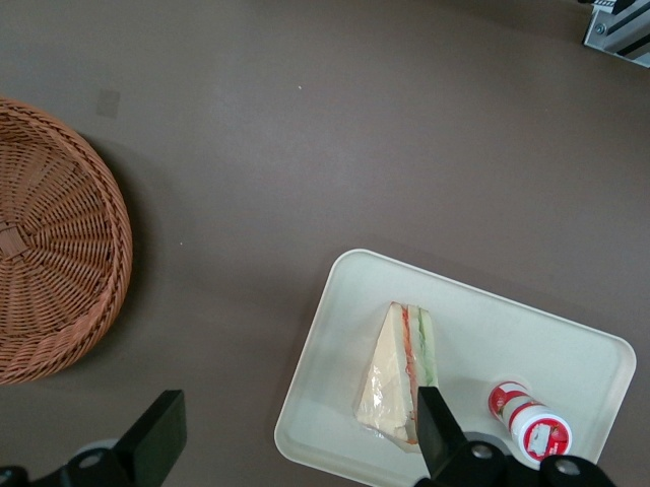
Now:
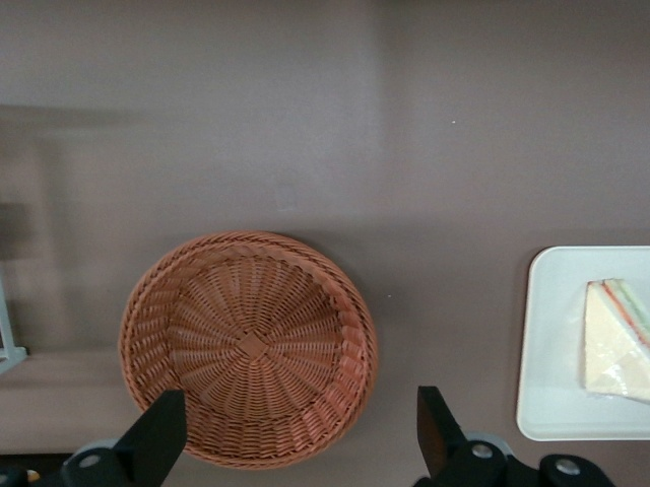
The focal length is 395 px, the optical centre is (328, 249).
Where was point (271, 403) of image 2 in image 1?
[12, 315]
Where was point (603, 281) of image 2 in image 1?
[407, 306]
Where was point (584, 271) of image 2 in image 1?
[391, 288]
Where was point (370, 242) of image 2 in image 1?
[179, 180]
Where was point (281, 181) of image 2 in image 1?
[109, 84]
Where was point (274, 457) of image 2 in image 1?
out of view
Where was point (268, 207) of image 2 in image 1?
[86, 106]
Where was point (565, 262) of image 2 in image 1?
[373, 272]
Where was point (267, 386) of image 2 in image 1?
[13, 293]
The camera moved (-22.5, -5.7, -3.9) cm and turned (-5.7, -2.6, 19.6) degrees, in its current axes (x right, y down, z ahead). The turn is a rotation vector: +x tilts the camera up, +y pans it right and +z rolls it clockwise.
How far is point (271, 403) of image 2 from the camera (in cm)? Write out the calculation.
In image 1: (12, 315)
Lens distortion: small
Without the rotation = (12, 315) rotated by (5.7, 2.6, -19.6) degrees = (78, 368)
Disparity in x = 78 - 271 = -193 px
Pixels from centre = 78 - 328 = -250 px
Depth = (focal length · move right - pixels from centre · move ahead) / disparity = (395 · (-22.5) - (-250) · (-3.9)) / (-193) = (-8887.5 - 975) / (-193) = -9862.5 / (-193) = 51.1 cm
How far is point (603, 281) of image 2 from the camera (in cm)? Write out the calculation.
In image 1: (407, 306)
Lens distortion: small
Without the rotation = (407, 306) rotated by (5.7, 2.6, -19.6) degrees = (433, 235)
Disparity in x = 433 - 603 = -170 px
Pixels from centre = 433 - 328 = 105 px
Depth = (focal length · move right - pixels from centre · move ahead) / disparity = (395 · (-22.5) - 105 · (-3.9)) / (-170) = (-8887.5 - (-409.5)) / (-170) = -8478 / (-170) = 49.9 cm
